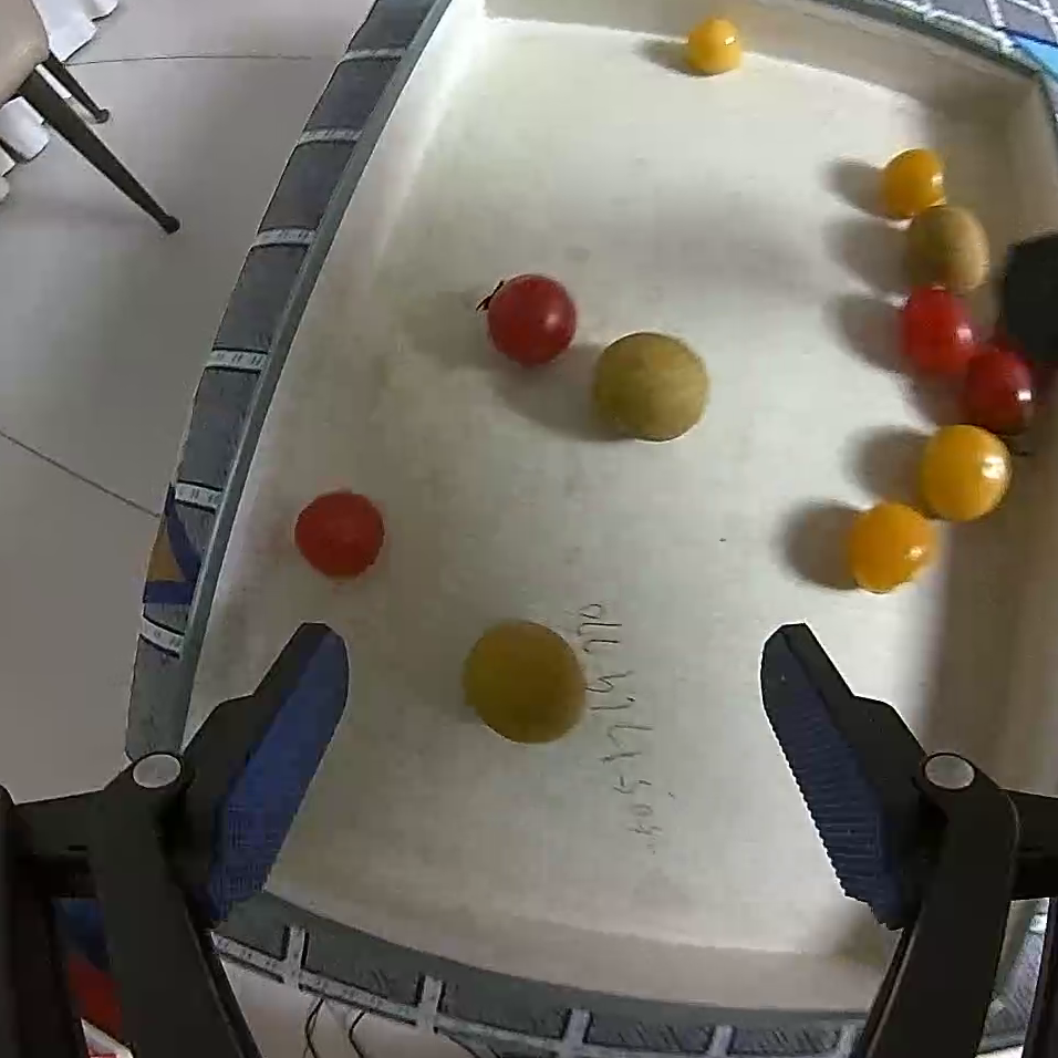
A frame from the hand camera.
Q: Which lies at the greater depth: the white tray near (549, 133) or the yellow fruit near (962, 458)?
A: The white tray.
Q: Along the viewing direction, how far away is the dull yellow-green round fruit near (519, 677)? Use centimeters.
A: Around 13.3 centimeters.
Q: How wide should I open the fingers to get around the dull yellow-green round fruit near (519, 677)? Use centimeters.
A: Around 2.5 centimeters.
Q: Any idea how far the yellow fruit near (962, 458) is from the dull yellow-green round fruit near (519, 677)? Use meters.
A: Around 0.115 meters.
